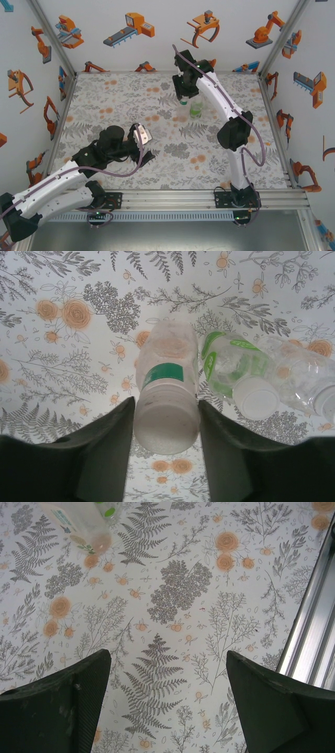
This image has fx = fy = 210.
am I lined up on the whitish bottle at 163,372 to within 2.7 centimeters
Yes.
Would a 3.8 centimeters advance of the TCP along its approach vector fall short of the whitish bottle at 163,372?
No.
